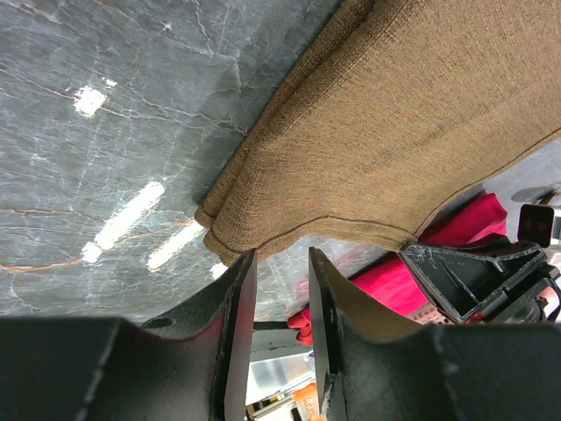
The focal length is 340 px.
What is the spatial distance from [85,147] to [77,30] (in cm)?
4.5

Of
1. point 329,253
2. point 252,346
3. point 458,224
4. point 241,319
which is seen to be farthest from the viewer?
point 252,346

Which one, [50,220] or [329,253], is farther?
[329,253]

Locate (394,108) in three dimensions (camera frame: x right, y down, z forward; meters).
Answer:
(0.053, -0.051, 0.168)

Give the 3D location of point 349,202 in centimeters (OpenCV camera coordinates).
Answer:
(4.3, -0.7, 23.2)

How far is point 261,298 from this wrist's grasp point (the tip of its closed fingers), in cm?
20.8

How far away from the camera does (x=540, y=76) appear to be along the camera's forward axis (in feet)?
0.670

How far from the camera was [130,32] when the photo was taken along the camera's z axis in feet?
0.337

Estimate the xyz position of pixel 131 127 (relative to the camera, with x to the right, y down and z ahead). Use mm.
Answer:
(-58, -32, 129)

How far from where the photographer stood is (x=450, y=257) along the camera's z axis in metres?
0.311

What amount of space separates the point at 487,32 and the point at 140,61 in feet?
0.490

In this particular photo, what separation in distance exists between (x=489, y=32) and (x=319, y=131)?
90 millimetres

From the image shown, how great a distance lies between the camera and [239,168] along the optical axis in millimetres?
155

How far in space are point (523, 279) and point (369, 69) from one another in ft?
0.888

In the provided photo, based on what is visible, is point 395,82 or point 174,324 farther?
point 395,82

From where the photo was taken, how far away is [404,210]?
0.937 ft

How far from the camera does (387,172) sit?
221 mm

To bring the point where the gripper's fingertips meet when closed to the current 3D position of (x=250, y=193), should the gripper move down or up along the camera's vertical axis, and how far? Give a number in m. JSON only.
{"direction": "up", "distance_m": 0.027}

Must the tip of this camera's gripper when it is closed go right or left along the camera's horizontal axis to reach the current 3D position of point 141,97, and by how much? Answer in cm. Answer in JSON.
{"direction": "left", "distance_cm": 4.9}

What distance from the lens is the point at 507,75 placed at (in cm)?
19.0

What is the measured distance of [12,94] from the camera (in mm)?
104

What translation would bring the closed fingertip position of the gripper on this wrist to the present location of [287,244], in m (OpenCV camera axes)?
(0.003, 0.000, 0.049)

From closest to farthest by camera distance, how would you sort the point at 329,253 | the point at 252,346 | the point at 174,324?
the point at 174,324
the point at 329,253
the point at 252,346

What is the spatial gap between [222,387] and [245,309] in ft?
0.111

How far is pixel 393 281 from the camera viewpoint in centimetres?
38.7

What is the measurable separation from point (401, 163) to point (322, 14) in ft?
0.395

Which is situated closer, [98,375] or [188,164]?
[98,375]
